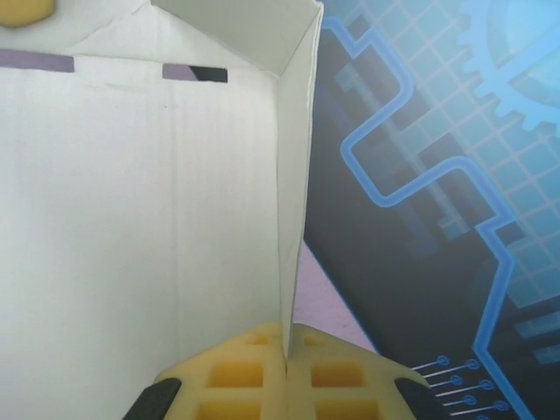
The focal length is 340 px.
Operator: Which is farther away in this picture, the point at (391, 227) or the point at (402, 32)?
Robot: The point at (391, 227).
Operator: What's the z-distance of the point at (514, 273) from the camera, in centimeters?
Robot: 48.0 centimetres.
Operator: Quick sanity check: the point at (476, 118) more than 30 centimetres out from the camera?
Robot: Yes.
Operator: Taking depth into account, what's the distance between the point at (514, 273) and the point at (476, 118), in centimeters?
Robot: 22.4 centimetres.
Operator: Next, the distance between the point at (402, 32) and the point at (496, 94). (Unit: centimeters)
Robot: 15.3 centimetres.
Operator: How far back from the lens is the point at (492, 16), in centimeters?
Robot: 42.5 centimetres.
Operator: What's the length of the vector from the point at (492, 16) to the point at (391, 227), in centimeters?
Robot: 31.2 centimetres.
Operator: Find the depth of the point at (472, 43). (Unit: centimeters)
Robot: 44.2 centimetres.
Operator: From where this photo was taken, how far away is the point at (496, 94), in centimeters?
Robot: 44.2 centimetres.
